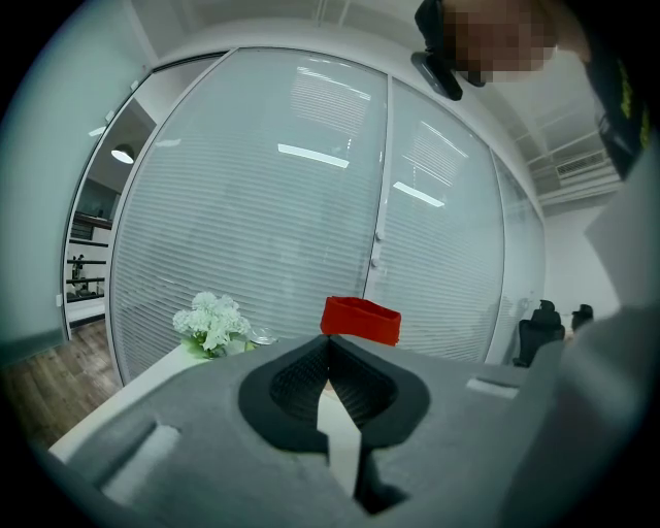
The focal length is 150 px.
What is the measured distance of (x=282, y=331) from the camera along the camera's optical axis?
0.478 metres

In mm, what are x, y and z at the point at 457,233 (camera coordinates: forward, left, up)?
(646, -638, 141)

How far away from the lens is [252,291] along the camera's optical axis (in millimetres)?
465

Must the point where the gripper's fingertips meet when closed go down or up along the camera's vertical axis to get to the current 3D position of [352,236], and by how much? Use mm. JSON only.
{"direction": "up", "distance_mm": 142}

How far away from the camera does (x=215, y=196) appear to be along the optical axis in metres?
0.440

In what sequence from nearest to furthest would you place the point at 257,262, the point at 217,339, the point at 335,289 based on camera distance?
1. the point at 217,339
2. the point at 257,262
3. the point at 335,289

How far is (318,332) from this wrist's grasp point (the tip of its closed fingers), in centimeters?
43.9

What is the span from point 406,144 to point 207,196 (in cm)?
88.0

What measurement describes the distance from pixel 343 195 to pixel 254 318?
52.5 cm

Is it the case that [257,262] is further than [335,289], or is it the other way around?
[335,289]

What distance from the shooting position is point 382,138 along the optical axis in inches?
22.79

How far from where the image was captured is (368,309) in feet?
1.405

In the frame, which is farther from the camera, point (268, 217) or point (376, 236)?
point (376, 236)

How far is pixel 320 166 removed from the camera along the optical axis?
0.520m

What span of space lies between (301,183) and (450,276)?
2.500 ft

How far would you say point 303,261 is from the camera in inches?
19.75

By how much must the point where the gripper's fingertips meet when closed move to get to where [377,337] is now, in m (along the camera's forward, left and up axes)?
(0.163, -0.083, -0.092)

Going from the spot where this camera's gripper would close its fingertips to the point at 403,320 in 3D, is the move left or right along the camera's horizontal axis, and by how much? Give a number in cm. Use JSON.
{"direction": "right", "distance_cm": 28.7}

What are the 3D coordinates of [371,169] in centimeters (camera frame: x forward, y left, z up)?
(56.3, -16.8, 37.3)

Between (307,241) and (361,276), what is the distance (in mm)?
222

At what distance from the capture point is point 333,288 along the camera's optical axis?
1.705 feet

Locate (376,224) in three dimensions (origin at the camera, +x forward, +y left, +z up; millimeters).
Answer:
(538, -168, 135)

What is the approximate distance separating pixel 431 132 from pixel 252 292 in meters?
1.215

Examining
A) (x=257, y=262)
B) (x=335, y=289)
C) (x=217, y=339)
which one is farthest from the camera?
(x=335, y=289)

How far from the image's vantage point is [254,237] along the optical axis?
0.470 meters

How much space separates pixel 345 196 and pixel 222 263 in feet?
1.586

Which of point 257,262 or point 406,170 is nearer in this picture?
point 257,262
